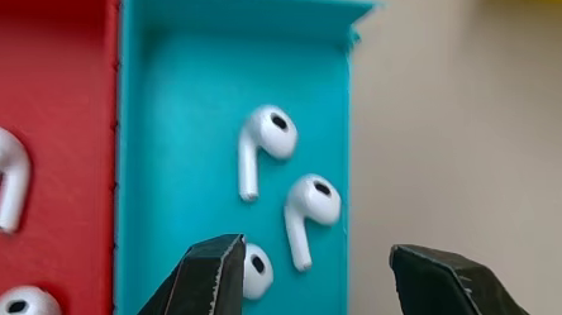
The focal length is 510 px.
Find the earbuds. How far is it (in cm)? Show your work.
Location: (294, 190)
Endpoints: (289, 246), (327, 182)
Size in the image = √((327 - 289)² + (246 - 182)²) = 74 px
Real size ≈ 2.5 cm
Distance from the camera = focal length × real size / size in the image = 510 × 2.5 / 74 = 17.2 cm
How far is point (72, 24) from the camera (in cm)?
15.5
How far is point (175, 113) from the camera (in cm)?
16.4
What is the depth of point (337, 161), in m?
0.18
